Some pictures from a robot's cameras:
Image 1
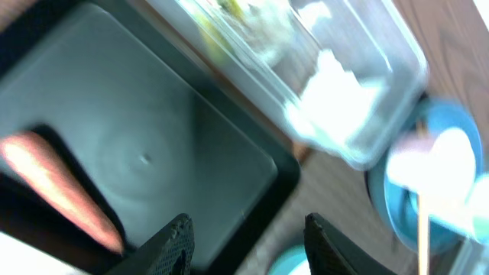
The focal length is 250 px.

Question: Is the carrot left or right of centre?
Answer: left

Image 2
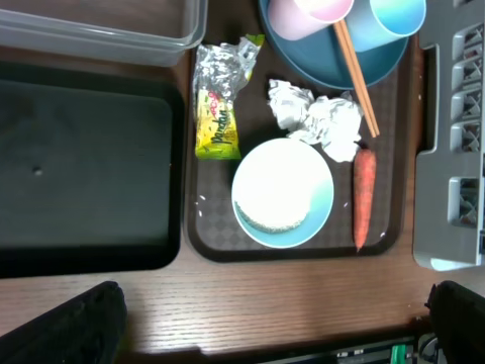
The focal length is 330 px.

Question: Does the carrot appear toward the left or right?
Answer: right

